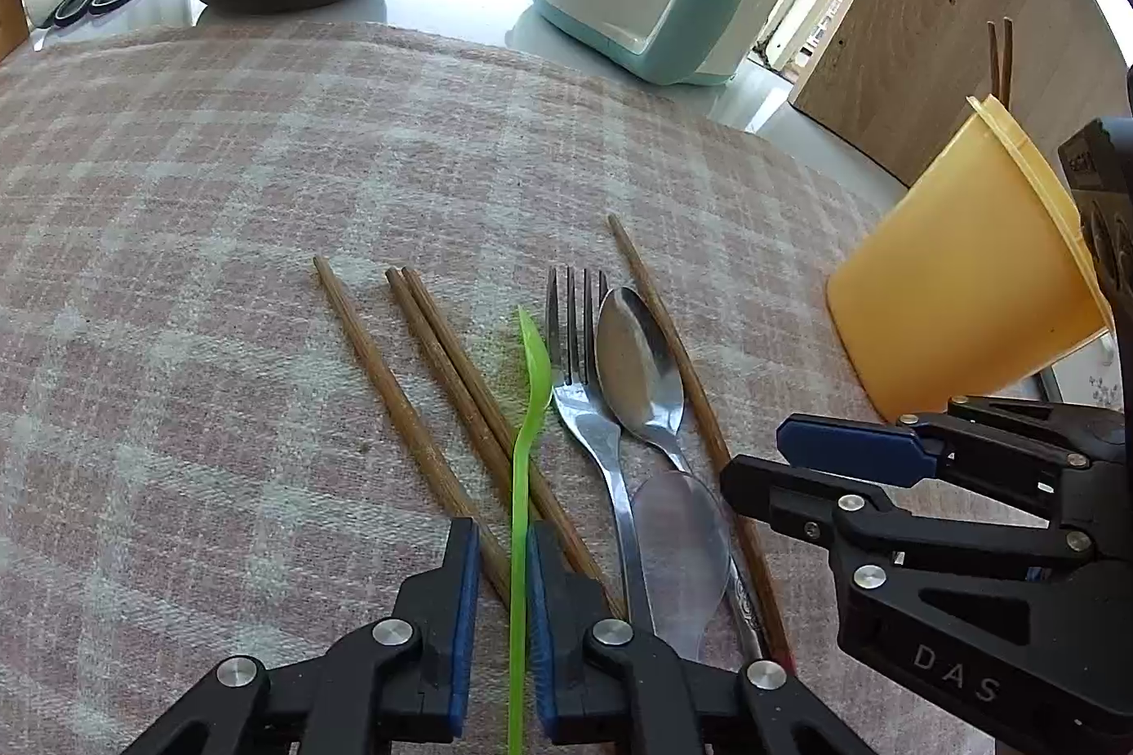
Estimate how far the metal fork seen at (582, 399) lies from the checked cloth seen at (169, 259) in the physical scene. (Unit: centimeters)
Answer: Approx. 14.9 cm.
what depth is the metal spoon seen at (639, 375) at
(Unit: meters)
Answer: Approx. 0.154 m.
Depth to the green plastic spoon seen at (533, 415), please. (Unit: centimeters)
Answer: Approx. 14.5 cm.
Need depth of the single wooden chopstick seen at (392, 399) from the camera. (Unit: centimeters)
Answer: Approx. 14.1 cm.
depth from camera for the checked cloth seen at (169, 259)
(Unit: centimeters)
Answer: Approx. 14.3 cm.
